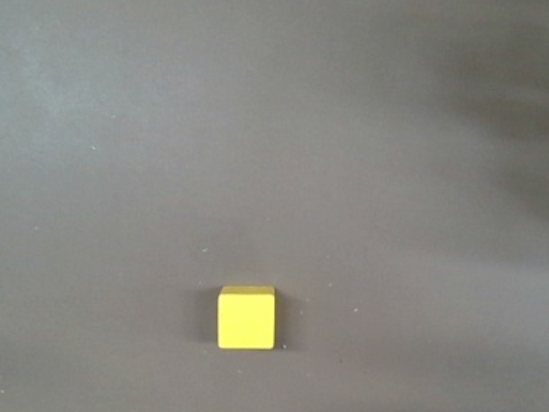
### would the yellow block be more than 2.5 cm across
Yes.

